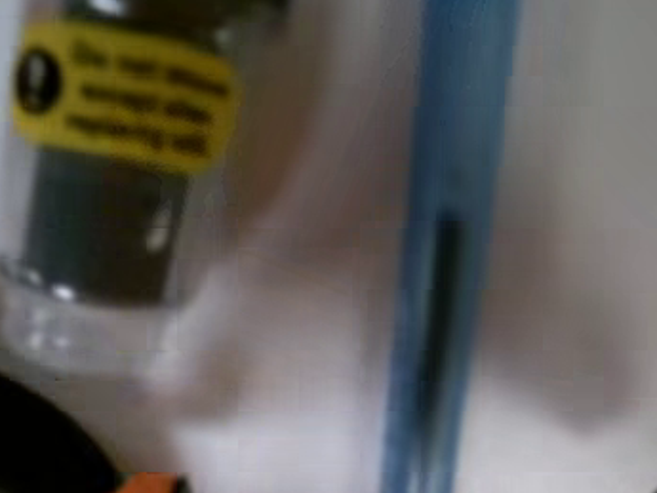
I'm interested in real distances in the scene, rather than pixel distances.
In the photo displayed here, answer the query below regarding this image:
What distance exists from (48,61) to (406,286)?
4.0 centimetres

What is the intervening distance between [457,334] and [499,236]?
0.037 feet

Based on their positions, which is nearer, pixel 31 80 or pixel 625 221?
pixel 31 80

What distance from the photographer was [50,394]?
72 millimetres

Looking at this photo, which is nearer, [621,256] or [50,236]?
[50,236]

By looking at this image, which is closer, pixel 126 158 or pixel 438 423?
pixel 126 158

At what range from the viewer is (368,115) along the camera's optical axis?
6.7 centimetres

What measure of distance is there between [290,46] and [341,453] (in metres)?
0.044

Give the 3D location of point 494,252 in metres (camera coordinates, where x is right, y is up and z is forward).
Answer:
(0.017, -0.001, 0.072)

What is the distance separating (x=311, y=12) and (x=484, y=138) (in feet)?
0.067

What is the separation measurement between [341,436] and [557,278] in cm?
2.9

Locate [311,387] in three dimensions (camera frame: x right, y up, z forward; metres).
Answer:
(-0.002, -0.016, 0.072)

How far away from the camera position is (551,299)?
73 mm

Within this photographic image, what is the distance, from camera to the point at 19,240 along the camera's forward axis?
1.94 inches

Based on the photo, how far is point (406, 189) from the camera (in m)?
0.068

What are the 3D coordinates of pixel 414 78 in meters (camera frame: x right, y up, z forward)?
(0.008, 0.016, 0.067)

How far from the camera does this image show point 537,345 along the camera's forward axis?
7.4 centimetres

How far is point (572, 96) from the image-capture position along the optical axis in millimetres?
69

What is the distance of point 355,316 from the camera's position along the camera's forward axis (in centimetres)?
7.1

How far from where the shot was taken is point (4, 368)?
0.220ft

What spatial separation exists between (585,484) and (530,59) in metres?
0.048
